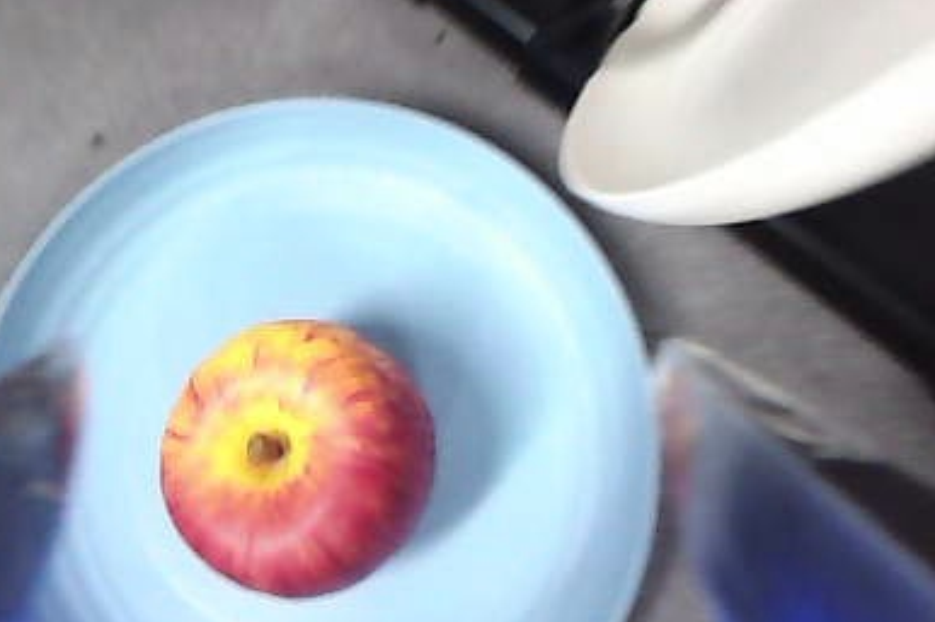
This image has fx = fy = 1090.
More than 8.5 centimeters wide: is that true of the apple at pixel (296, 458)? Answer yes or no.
No
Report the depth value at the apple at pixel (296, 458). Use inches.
10 inches
